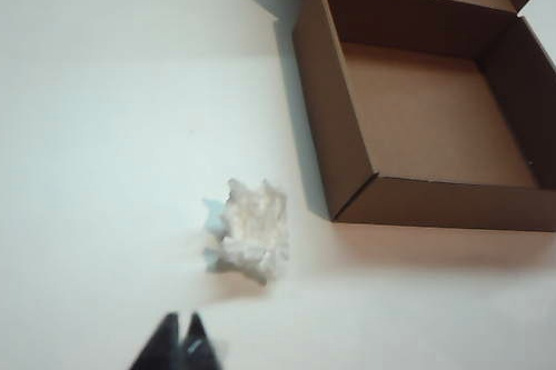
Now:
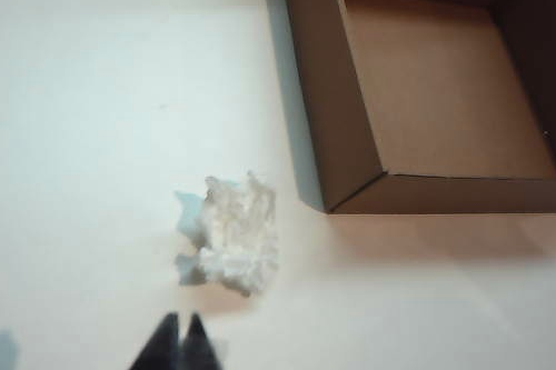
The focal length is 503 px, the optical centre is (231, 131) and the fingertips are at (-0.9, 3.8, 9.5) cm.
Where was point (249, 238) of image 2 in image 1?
[264, 234]
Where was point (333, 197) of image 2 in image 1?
[336, 206]
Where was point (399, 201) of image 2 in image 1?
[394, 209]
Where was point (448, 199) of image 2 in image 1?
[437, 207]
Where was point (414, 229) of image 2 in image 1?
[410, 238]
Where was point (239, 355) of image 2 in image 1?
[251, 338]
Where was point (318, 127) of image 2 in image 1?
[323, 149]
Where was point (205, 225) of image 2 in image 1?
[227, 220]
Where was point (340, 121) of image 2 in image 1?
[339, 140]
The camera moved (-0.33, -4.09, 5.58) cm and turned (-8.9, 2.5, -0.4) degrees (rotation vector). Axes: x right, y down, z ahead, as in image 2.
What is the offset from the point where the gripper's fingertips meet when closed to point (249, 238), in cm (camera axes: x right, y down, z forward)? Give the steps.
Match in image 1: (264, 234)
Lens distortion: small
Without the rotation = (264, 234) rotated by (8.9, -2.5, 0.4) degrees = (241, 154)
Parallax in y = 154 − 238 = -84 px
Pixels from centre = 154 − 131 = 23 px
Depth = (focal length × move down − pixels from centre × move ahead) / parallax = (503 × (-4.09) − 23 × 5.58) / (-84) = (-2057.27 − 128.34) / (-84) = -2185.61 / (-84) = 26.0 cm
Right of the camera = (x − centre x) × depth / focal length = (249 − 231) × 26.0 / 503 = 0.9 cm
Down from the camera = (y − centre y) × depth / focal length = (238 − 131) × 26.0 / 503 = 5.5 cm
Offset = (right, down, depth) − fingertips = (0.9, 5.5, 26.0) − (-0.9, 3.8, 9.5) = (1.8, 1.7, 16.5) cm
Between the fingers? no
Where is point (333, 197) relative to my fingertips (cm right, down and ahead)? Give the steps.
Match in image 1: (336, 206)
Lens distortion: small
Without the rotation = (336, 206) rotated by (8.9, -2.5, 0.4) degrees = (312, 128)
Parallax in y = 128 − 197 = -69 px
Pixels from centre = 128 − 131 = -3 px
Depth = (focal length × move down − pixels from centre × move ahead) / parallax = (503 × (-4.09) − (-3) × 5.58) / (-69) = (-2057.27 − (-16.74)) / (-69) = -2040.53 / (-69) = 29.6 cm
Right of the camera = (x − centre x) × depth / focal length = (333 − 231) × 29.6 / 503 = 6.0 cm
Down from the camera = (y − centre y) × depth / focal length = (197 − 131) × 29.6 / 503 = 3.9 cm
Offset = (right, down, depth) − fingertips = (6.0, 3.9, 29.6) − (-0.9, 3.8, 9.5) = (6.9, 0.1, 20.1) cm
Between the fingers? no
